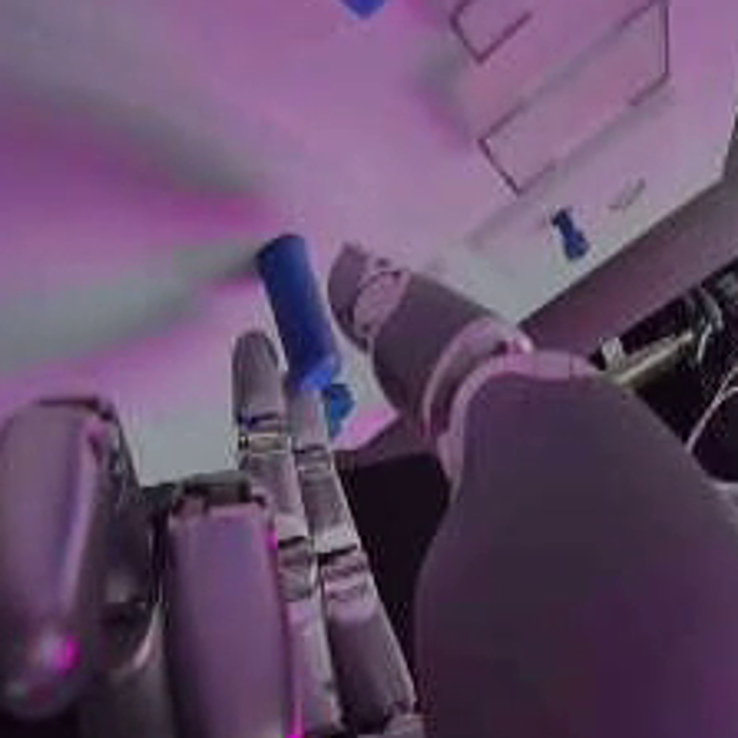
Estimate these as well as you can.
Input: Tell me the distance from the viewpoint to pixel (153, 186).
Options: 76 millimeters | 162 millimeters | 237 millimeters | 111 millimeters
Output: 111 millimeters
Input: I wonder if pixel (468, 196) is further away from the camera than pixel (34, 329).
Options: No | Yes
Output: Yes
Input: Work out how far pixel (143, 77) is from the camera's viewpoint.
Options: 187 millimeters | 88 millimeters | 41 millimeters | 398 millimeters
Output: 88 millimeters
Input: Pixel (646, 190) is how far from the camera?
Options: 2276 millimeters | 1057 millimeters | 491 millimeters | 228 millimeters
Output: 228 millimeters
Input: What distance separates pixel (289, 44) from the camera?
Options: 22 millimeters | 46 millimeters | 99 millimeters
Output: 99 millimeters
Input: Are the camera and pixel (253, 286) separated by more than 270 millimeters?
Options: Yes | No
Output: No
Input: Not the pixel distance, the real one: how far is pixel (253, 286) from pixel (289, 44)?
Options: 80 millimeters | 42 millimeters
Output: 80 millimeters
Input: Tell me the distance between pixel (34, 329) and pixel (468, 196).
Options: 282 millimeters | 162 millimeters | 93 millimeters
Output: 162 millimeters
